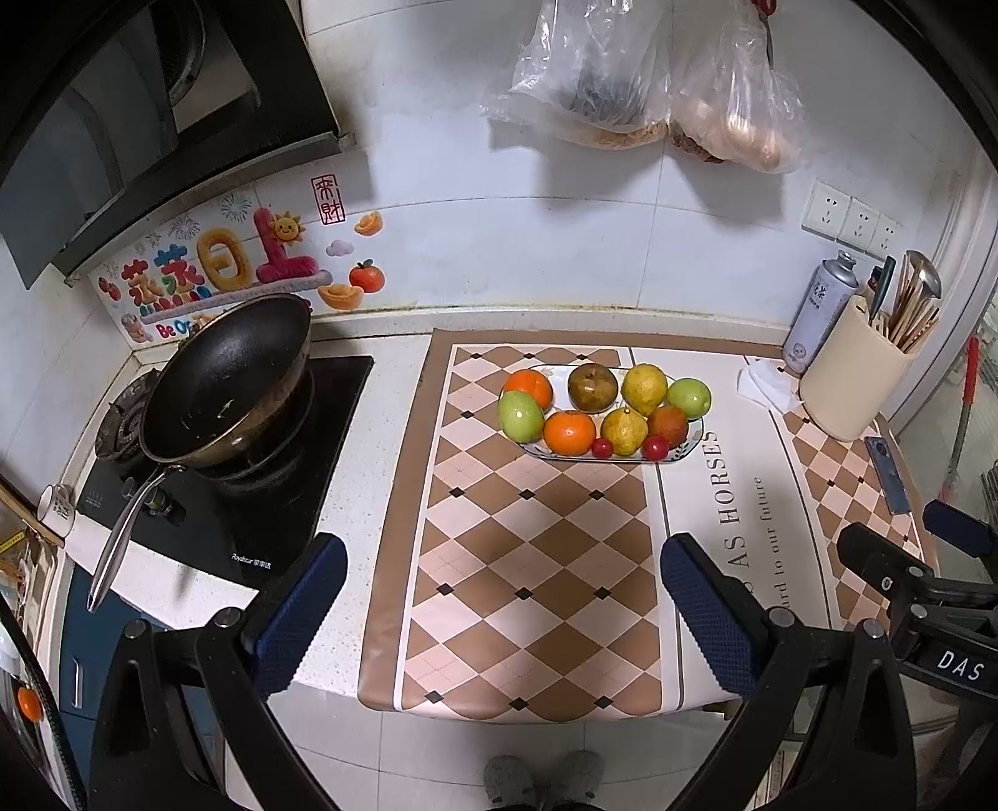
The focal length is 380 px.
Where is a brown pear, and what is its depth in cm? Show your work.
Position in the image: (592, 387)
Opposite edges: (586, 364), (600, 412)
Apparent size = sqrt((600 - 586)**2 + (412 - 364)**2) = 50 px
Physical size ~ 6.4 cm
Distance = focal length * physical size / apparent size = 380 * 6.4 / 50 = 48.6 cm
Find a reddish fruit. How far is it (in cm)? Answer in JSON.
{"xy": [667, 425], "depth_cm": 43.3}
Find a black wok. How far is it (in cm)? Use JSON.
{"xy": [227, 380], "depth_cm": 50.4}
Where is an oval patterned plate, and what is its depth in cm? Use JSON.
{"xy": [692, 444], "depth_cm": 44.8}
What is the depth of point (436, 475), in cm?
47.0
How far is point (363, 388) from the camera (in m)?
0.57
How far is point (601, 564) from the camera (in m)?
0.39
